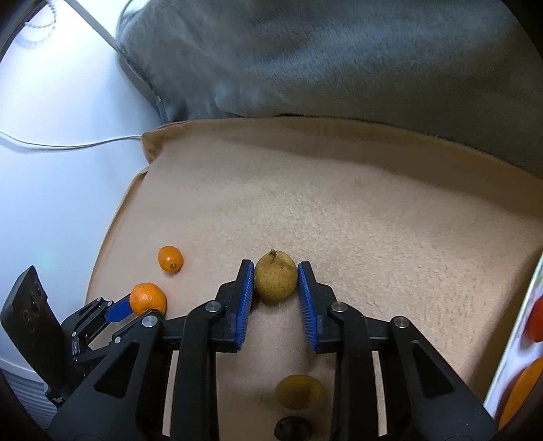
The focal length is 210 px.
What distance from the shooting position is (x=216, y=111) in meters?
0.21

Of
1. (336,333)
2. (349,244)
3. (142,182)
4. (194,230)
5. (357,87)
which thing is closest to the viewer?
(336,333)

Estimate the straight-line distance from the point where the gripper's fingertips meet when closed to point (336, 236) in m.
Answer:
0.04

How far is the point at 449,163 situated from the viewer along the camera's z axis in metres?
0.10

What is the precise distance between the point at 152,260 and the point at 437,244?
0.836 feet

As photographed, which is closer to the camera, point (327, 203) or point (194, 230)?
point (327, 203)

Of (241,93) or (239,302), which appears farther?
(241,93)

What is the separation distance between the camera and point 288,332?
118 millimetres

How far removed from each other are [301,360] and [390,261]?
0.269 ft

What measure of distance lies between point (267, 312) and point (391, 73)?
0.16 metres

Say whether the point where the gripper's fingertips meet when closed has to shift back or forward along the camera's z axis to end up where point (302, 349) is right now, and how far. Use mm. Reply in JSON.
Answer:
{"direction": "back", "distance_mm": 20}

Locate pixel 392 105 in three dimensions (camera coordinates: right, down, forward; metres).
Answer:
(0.072, -0.065, 0.098)

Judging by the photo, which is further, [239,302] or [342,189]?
[342,189]

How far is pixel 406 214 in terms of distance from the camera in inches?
4.47

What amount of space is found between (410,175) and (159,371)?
171 millimetres

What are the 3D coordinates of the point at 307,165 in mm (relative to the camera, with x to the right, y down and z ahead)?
(27, -38, 159)

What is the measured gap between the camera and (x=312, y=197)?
14.7 cm

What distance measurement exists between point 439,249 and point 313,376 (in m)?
0.11

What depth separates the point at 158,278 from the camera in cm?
18.4

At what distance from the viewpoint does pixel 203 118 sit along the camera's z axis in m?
0.23

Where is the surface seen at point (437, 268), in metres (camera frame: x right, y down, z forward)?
(0.098, 0.032, 0.093)

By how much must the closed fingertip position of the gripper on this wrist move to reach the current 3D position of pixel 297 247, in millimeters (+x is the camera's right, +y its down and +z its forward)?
(15, -14, 9)

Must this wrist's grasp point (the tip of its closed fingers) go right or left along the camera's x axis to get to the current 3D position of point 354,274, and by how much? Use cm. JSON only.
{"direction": "right", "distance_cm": 4.8}

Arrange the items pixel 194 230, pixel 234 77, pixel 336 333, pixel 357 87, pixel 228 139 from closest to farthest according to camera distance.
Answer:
pixel 336 333 < pixel 357 87 < pixel 234 77 < pixel 194 230 < pixel 228 139

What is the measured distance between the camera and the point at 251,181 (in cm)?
17.8

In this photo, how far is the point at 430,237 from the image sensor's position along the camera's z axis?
101 mm

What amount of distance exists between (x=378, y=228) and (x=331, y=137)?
82mm
